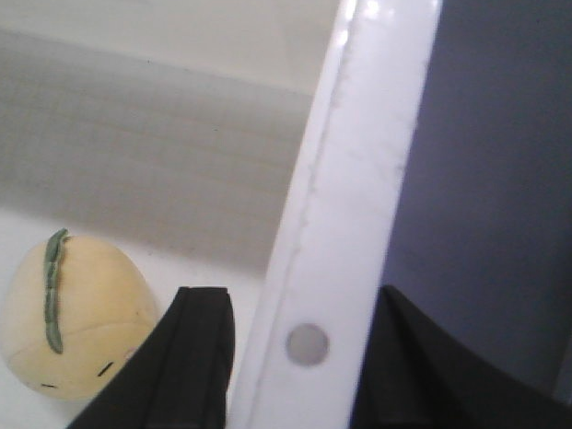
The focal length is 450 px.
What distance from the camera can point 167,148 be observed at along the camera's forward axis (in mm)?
319

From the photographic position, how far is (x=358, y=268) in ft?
0.235

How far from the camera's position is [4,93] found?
0.350 m

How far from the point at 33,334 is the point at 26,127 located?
7.17 inches

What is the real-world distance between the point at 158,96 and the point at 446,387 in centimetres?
30.4

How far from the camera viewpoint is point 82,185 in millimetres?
321

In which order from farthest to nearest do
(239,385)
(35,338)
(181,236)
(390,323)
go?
(181,236), (35,338), (390,323), (239,385)

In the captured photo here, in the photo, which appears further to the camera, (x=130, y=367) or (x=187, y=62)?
(x=187, y=62)

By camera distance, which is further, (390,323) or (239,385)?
(390,323)

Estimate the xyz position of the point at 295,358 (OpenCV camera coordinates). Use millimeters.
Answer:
(1, 21, 69)

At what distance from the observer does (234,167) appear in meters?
0.315

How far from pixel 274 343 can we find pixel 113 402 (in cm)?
2.7

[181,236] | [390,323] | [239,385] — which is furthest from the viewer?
[181,236]

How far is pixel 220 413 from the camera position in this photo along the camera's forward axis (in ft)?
0.263

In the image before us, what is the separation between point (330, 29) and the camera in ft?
0.699

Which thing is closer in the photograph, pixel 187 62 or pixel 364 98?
pixel 364 98

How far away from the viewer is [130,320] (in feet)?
0.781

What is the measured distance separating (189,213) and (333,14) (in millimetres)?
168

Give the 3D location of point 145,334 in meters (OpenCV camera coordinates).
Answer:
(-0.075, 0.064, 0.246)

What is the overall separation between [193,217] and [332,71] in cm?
24.5

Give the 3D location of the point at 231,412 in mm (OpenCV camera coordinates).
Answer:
(-8, 31, 72)

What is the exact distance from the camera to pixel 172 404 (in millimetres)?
70
